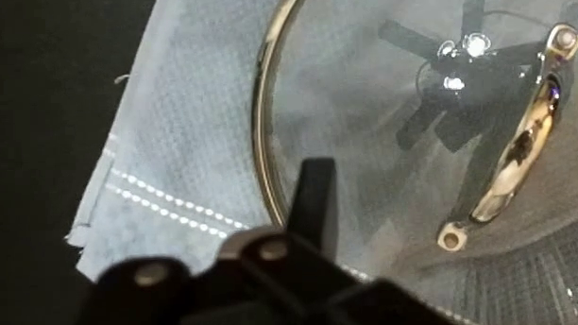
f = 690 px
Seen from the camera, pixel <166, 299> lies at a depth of 4.2 in.
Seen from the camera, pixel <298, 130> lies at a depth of 14.5 in.
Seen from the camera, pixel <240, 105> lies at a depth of 14.7 in.
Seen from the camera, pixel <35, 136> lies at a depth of 15.8 in.
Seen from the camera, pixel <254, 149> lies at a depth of 14.4 in.
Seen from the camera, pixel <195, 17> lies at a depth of 14.5 in.
